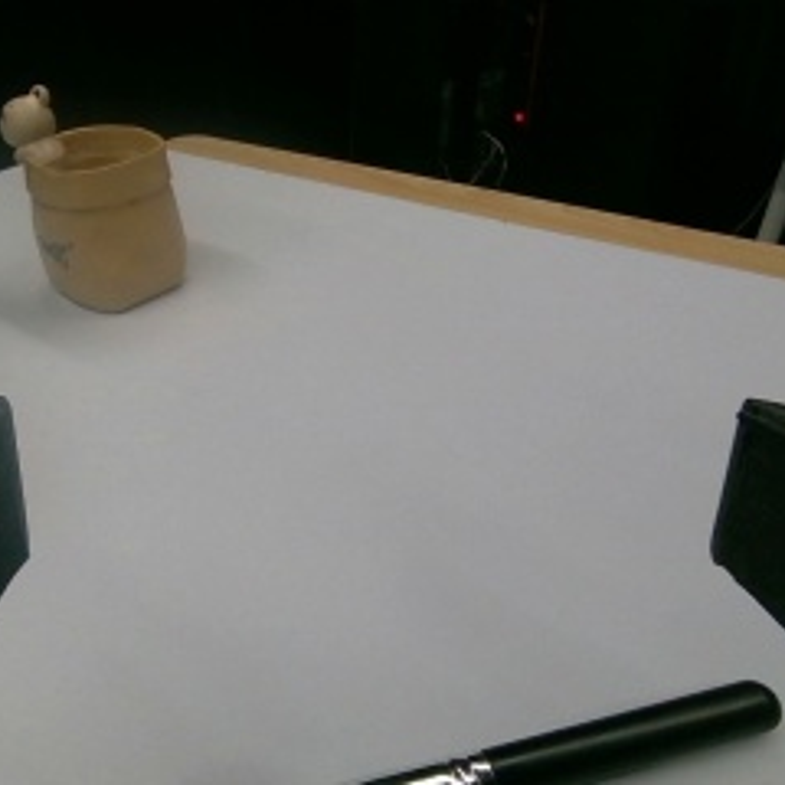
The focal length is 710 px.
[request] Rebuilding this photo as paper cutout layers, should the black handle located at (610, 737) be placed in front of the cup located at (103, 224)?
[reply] yes
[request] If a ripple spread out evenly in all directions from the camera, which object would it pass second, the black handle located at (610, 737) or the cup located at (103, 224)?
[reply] the cup
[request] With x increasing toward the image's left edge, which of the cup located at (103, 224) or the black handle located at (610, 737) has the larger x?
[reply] the cup
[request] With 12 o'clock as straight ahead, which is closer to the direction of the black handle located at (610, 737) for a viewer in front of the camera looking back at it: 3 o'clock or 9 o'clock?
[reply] 9 o'clock
